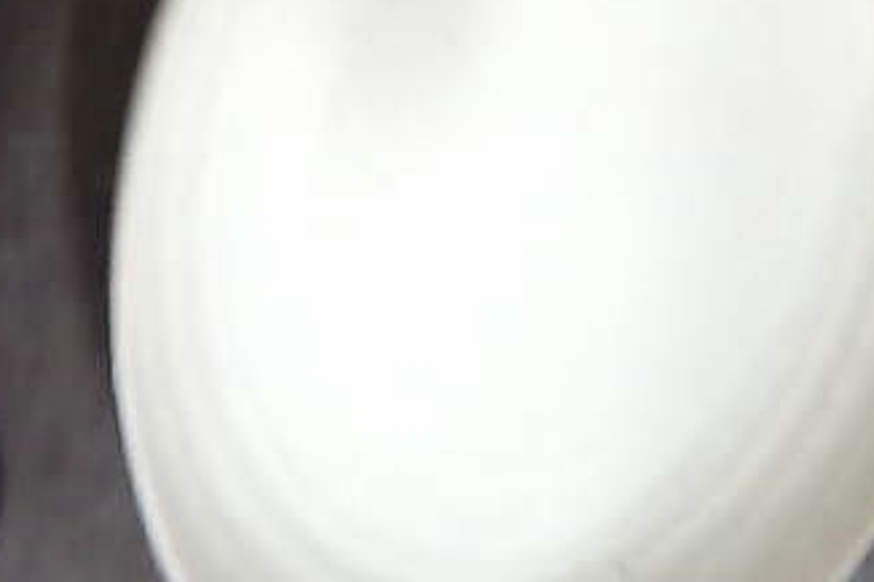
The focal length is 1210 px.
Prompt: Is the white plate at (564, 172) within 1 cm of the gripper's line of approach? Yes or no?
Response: No

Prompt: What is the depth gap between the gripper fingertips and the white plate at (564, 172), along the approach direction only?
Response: 0.105 m

